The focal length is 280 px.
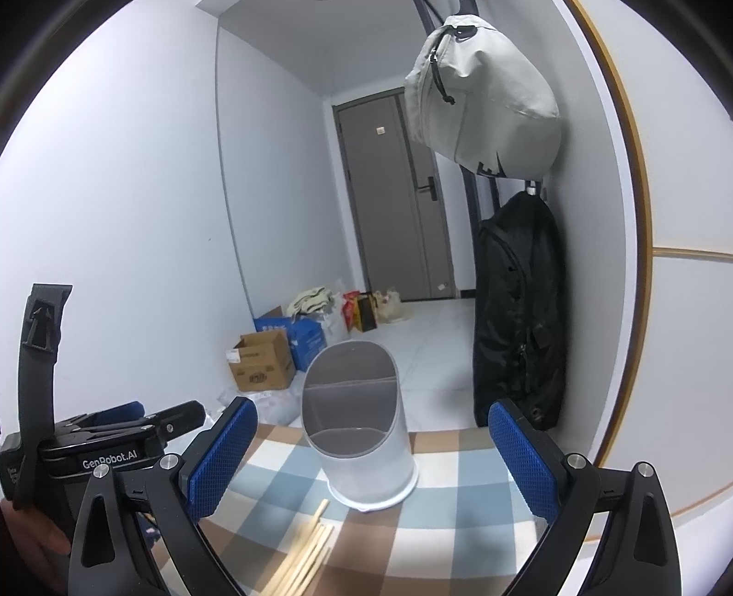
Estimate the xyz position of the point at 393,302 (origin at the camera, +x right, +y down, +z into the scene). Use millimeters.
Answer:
(200, 36, 2130)

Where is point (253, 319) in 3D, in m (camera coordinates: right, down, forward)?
(-0.602, 0.107, 1.425)

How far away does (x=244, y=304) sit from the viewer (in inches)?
54.07

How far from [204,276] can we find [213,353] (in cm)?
35.1

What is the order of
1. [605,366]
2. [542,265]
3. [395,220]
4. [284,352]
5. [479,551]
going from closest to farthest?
[479,551]
[605,366]
[542,265]
[284,352]
[395,220]

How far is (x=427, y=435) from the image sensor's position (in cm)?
37.2

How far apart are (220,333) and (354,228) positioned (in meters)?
1.696

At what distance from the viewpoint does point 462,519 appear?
220 mm

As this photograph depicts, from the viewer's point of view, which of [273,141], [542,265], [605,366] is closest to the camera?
[605,366]

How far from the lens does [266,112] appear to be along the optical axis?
5.080 ft

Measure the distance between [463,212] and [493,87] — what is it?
211.0 centimetres

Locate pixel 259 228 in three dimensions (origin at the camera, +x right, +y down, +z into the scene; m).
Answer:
(-0.615, -0.404, 1.522)

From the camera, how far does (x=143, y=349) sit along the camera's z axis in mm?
813

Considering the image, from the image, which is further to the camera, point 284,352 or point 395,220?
point 395,220

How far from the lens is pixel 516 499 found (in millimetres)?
221

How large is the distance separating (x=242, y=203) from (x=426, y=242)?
5.164 ft

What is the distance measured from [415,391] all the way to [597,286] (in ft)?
3.406

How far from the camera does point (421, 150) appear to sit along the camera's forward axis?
217.8 centimetres

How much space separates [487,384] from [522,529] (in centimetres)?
27.2

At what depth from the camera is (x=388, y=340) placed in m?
1.812

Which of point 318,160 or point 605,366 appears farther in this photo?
point 318,160

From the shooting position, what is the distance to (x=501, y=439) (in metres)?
0.087

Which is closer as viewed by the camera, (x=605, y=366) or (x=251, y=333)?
(x=605, y=366)
